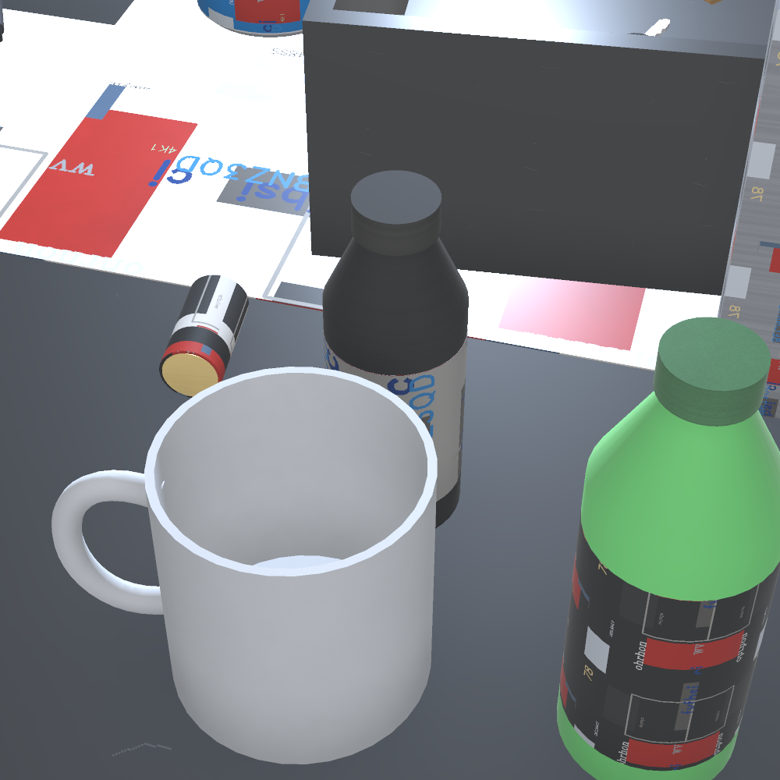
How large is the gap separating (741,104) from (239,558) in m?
0.269

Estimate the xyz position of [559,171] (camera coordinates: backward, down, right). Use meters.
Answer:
(-0.679, -0.093, 0.072)

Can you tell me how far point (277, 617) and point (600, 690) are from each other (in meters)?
0.104

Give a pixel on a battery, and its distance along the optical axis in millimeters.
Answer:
(204, 335), 652 millimeters

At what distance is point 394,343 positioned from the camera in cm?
53.9

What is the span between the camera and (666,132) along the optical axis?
658mm

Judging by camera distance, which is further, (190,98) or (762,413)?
(190,98)

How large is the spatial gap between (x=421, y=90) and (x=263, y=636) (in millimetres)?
270

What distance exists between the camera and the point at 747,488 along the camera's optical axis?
442mm

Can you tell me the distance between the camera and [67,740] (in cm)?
53.9

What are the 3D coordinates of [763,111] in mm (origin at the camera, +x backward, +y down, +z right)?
(-560, -97, 130)

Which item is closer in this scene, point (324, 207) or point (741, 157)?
point (741, 157)

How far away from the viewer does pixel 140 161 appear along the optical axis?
0.785 meters

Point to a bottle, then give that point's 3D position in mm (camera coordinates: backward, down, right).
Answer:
(403, 313), at (-536, -26, 5)

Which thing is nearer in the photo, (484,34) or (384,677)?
(384,677)

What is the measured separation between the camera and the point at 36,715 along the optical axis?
1.793ft

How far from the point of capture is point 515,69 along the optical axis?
64.9cm

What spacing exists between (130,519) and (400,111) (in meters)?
0.204

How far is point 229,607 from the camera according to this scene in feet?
1.583
